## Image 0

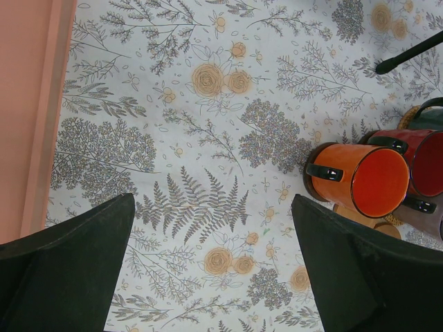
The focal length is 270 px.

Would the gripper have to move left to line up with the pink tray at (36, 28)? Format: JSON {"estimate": true}
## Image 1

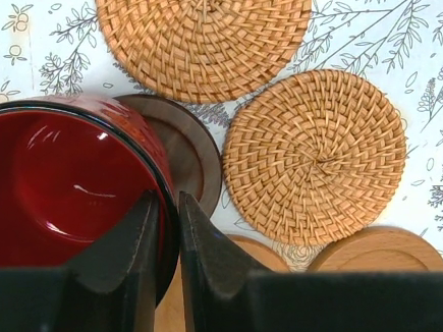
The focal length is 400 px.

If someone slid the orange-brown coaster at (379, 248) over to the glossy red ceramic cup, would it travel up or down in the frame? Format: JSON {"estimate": "up"}
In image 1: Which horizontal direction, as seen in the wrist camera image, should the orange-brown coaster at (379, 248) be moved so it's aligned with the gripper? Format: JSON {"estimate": "left"}
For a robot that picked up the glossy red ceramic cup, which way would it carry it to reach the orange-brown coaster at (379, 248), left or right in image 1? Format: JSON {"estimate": "right"}
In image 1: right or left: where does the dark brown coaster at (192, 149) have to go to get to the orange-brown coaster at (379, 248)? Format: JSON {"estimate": "right"}
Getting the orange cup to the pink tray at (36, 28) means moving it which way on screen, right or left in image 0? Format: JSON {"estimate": "left"}
